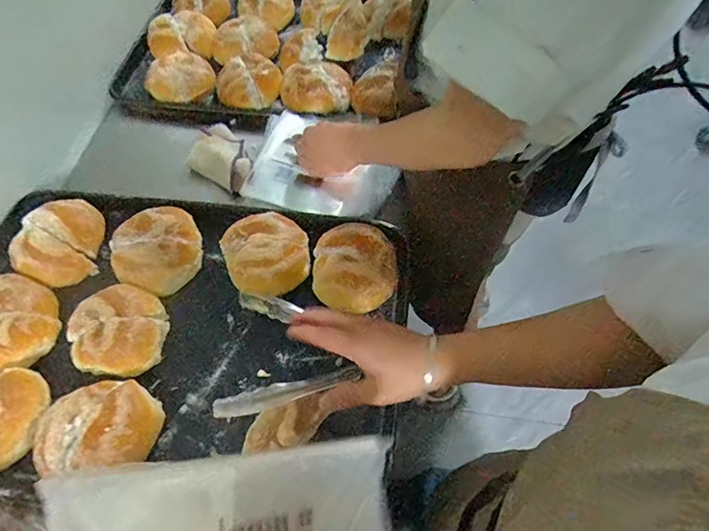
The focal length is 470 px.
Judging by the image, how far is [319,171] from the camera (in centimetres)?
70.2

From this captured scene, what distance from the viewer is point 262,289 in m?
0.601

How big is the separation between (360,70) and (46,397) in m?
0.734

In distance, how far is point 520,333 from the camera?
1.339 ft

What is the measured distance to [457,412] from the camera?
0.387 meters

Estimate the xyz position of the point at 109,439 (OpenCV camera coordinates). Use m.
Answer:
(-0.264, 0.187, 0.500)

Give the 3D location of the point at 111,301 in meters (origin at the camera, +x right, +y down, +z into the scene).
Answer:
(-0.304, 0.044, 0.582)

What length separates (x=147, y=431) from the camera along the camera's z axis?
526mm

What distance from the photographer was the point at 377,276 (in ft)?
1.937

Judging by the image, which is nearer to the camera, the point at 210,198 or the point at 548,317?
the point at 548,317

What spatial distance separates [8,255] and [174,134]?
1.038 ft

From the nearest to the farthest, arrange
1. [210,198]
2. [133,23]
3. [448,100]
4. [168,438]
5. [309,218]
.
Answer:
[448,100] < [168,438] < [309,218] < [210,198] < [133,23]

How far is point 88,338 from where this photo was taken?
0.565 meters

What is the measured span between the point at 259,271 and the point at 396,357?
267 mm

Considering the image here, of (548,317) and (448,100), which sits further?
(448,100)

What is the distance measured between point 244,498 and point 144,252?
16.80 inches

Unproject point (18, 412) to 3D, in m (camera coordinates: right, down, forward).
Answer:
(-0.383, 0.168, 0.532)

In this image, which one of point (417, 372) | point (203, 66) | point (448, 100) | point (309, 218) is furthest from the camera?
point (203, 66)

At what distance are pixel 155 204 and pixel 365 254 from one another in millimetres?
322

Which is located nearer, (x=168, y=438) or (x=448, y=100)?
(x=448, y=100)

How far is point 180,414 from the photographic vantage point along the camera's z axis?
1.856ft

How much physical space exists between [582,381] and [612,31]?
0.325m

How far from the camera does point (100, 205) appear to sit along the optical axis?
26.95 inches
